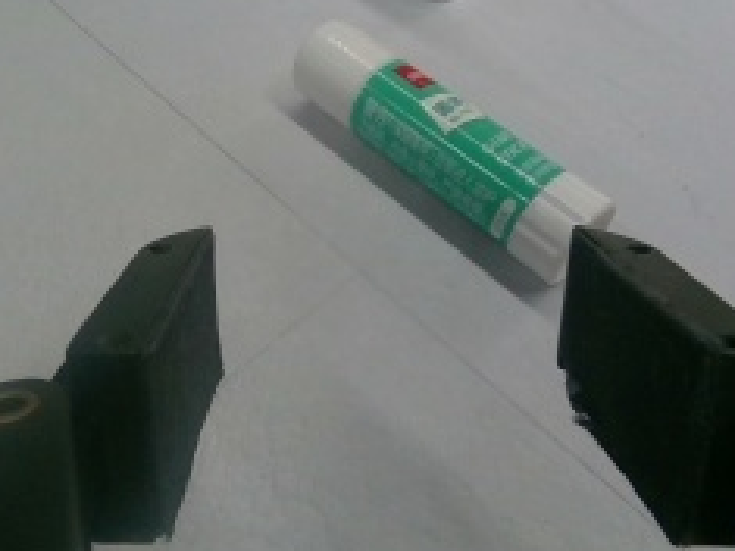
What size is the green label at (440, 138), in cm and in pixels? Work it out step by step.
Real size ≈ 5.4 cm
Edge pixels: (369, 85), (528, 203)
Size in the image = √((528 − 369)² + (203 − 85)²) = 198 px
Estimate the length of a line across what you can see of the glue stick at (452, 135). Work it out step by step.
Real size ≈ 2.3 cm
Edge pixels: (419, 180), (474, 108)
Size in the image = √((474 − 419)² + (180 − 108)²) = 91 px
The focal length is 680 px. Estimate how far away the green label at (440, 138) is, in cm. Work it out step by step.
Depth = focal length × real size / size in the image = 680 × 5.4 / 198 = 18.5 cm
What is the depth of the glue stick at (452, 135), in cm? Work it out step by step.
Depth = focal length × real size / size in the image = 680 × 2.3 / 91 = 17.2 cm
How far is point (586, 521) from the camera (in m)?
0.145
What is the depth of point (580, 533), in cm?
14.3
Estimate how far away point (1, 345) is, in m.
0.170
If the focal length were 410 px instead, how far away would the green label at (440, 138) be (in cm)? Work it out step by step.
Depth = focal length × real size / size in the image = 410 × 5.4 / 198 = 11.2 cm
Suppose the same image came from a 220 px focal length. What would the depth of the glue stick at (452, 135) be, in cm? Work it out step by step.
Depth = focal length × real size / size in the image = 220 × 2.3 / 91 = 5.6 cm
